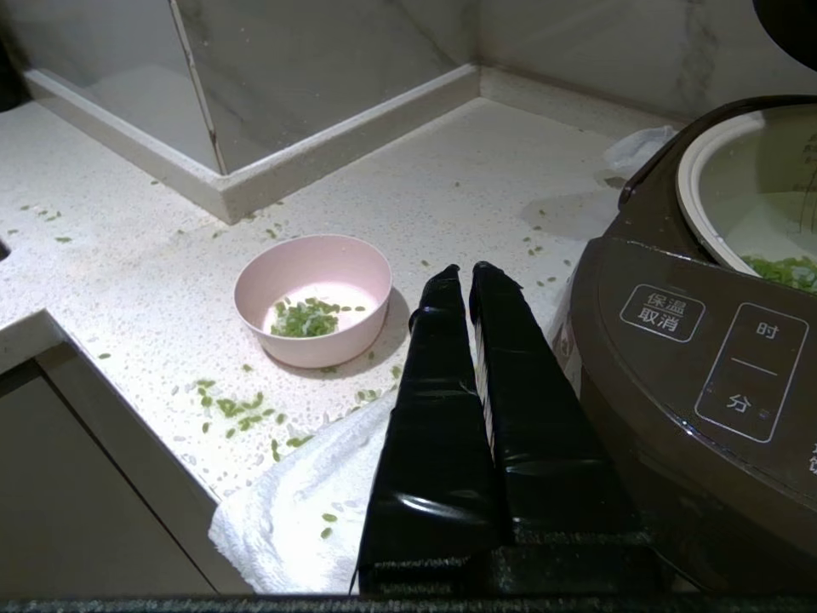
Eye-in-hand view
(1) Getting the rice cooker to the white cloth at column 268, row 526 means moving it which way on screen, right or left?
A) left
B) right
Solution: A)
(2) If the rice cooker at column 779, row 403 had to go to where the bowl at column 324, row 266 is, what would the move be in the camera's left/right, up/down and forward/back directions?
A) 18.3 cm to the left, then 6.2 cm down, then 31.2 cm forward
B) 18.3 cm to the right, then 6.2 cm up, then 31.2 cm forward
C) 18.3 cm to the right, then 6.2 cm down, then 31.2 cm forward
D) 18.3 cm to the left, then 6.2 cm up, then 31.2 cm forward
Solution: D)
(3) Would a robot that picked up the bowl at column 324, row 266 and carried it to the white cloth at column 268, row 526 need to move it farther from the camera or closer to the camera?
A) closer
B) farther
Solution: A)
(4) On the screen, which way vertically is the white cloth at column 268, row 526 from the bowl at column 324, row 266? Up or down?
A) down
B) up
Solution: A)
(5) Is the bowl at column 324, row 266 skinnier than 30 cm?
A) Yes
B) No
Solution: A)
